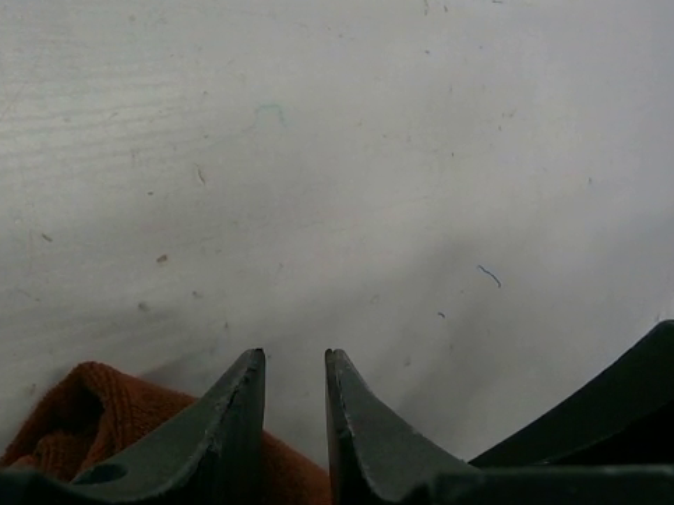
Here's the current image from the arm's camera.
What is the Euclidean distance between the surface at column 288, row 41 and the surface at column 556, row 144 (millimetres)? 203 mm
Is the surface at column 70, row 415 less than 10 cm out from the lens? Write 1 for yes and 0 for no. 0
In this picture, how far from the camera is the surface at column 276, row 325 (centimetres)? 19.2 cm
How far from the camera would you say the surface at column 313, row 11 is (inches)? 8.1 in
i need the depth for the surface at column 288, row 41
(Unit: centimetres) 19.6 cm
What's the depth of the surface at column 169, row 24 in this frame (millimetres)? 166 mm
